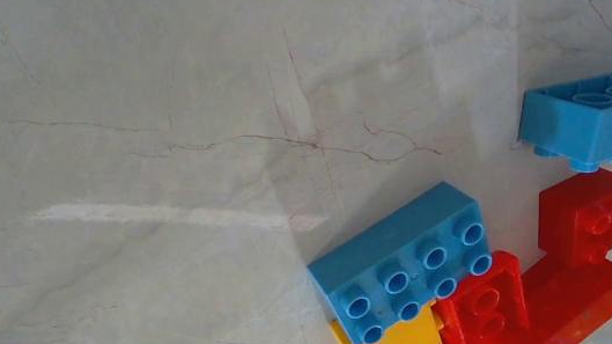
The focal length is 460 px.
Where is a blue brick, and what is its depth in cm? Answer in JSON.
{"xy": [410, 265], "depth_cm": 16.2}
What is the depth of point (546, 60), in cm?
16.7
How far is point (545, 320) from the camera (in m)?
0.195
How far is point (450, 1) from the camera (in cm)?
14.5
